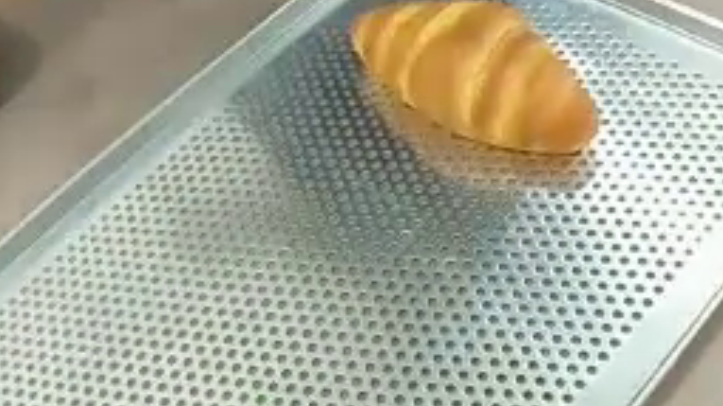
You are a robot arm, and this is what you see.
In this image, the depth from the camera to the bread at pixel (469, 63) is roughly 477 millimeters.
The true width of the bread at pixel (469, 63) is 67 millimeters.
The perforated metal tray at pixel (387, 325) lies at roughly 446 millimeters from the camera.
